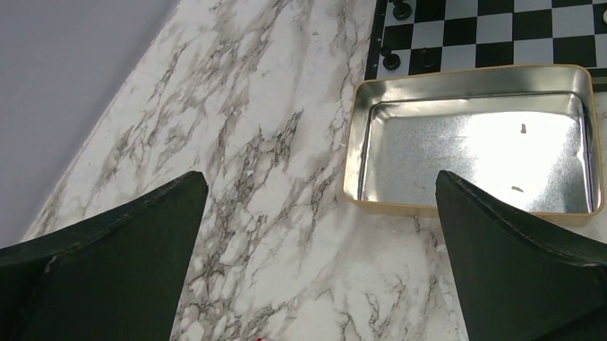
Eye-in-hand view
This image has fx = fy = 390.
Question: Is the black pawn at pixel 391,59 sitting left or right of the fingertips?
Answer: Right

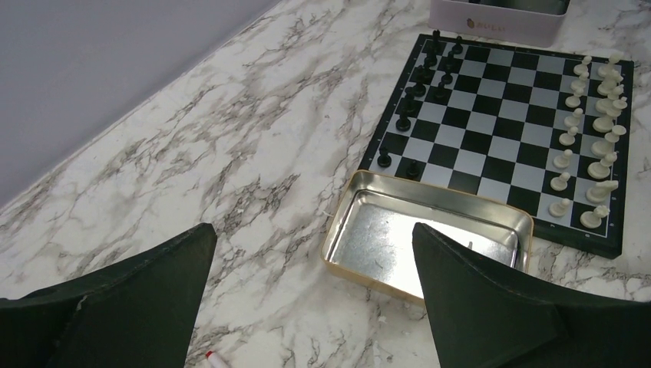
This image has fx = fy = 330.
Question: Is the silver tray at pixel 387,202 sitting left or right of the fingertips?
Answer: Right

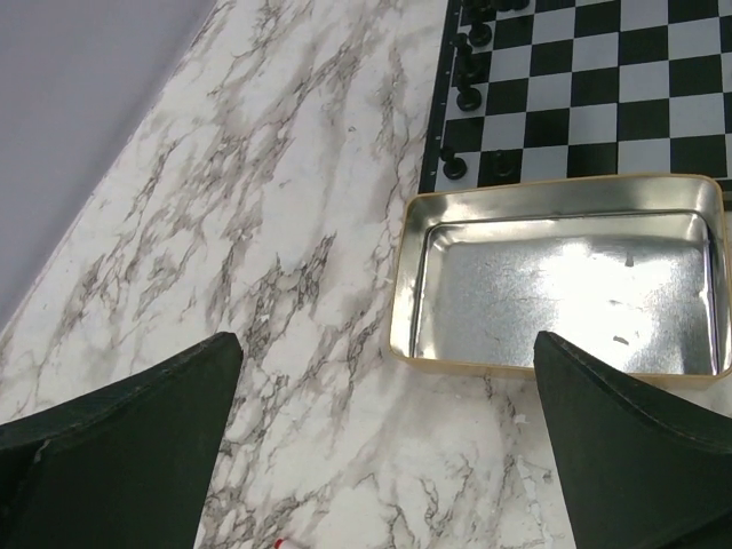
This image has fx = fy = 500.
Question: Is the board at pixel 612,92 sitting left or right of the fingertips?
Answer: Right

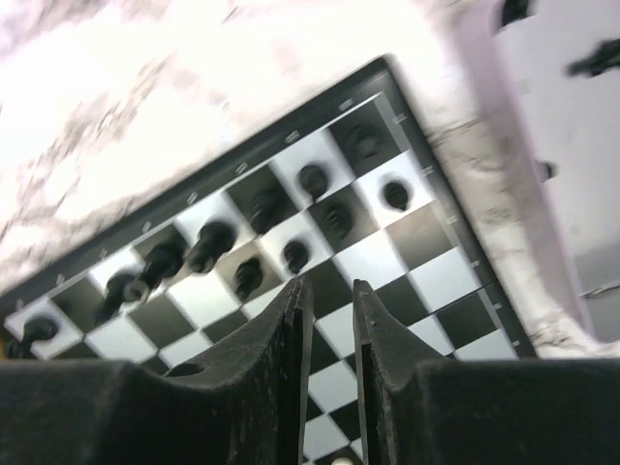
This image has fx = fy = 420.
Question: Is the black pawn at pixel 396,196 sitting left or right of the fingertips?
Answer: Right

